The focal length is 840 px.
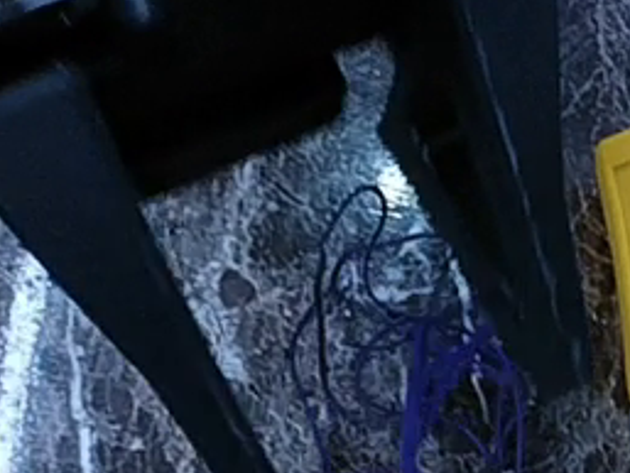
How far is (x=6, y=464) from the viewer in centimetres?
32.6

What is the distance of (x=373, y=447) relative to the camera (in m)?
0.34

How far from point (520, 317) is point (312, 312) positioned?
22.3cm

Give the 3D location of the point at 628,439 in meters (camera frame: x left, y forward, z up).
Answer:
(-0.137, 0.347, -0.092)

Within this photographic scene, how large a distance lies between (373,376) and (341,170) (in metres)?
0.09

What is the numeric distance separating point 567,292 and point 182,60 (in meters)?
0.07

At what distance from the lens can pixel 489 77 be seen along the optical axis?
12.6 centimetres

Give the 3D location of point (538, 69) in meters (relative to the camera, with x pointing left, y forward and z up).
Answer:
(-0.035, 0.128, 0.027)

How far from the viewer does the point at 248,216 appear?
368mm

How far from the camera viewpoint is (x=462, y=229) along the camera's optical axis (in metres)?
0.16

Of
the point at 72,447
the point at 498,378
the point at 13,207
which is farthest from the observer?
the point at 498,378

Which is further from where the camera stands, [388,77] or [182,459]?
[388,77]

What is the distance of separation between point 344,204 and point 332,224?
11 mm

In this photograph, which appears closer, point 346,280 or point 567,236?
point 567,236

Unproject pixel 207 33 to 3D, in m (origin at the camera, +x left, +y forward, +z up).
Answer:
(0.018, 0.132, 0.032)

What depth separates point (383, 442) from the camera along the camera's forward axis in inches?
13.42

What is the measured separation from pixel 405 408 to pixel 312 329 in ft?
0.17

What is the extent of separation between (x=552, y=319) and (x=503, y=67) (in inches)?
1.62

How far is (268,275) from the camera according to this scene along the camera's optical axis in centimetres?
36.0

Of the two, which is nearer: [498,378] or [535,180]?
[535,180]

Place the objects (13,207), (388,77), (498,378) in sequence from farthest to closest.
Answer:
(388,77), (498,378), (13,207)

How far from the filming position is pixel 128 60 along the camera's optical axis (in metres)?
0.13

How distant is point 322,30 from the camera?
0.485 feet
